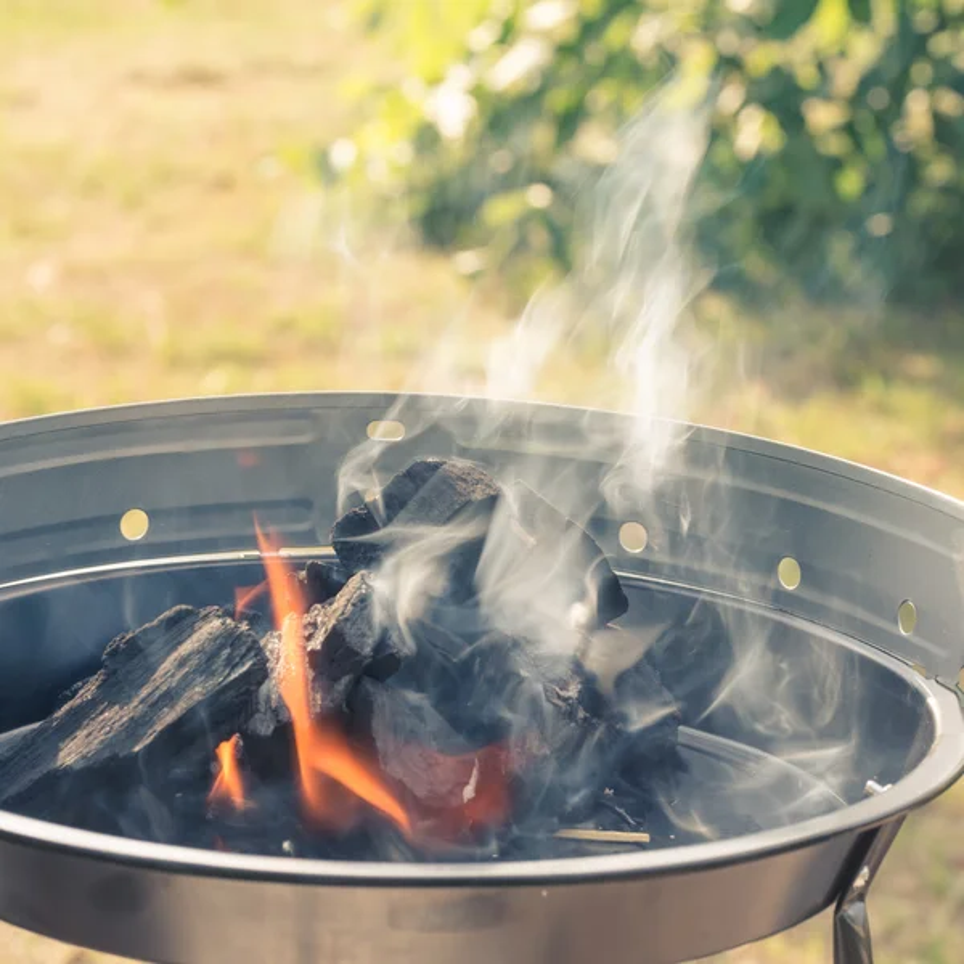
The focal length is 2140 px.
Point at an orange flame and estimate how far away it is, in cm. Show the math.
Location: (296, 698)
Edges: (254, 524), (405, 833)
Span in pixels = √((405 - 254)² + (833 - 524)²) = 344 px
Actual span ≈ 12.8 cm
Depth = focal length × actual span / span in pixels = 2140 × 12.8 / 344 = 79.6 cm
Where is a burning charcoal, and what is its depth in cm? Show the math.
Location: (420, 510)
Edges: (331, 543), (498, 487)
Span in pixels = √((498 - 331)² + (543 - 487)²) = 176 px
Actual span ≈ 7.2 cm
Depth = focal length × actual span / span in pixels = 2140 × 7.2 / 176 = 87.5 cm
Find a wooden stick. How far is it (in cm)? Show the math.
Location: (603, 836)
Edges: (553, 834), (648, 837)
Span in pixels = √((648 - 553)² + (837 - 834)²) = 95 px
Actual span ≈ 3.6 cm
Depth = focal length × actual span / span in pixels = 2140 × 3.6 / 95 = 81.1 cm
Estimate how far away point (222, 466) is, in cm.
98.1
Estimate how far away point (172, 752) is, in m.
0.789
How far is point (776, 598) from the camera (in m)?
0.953
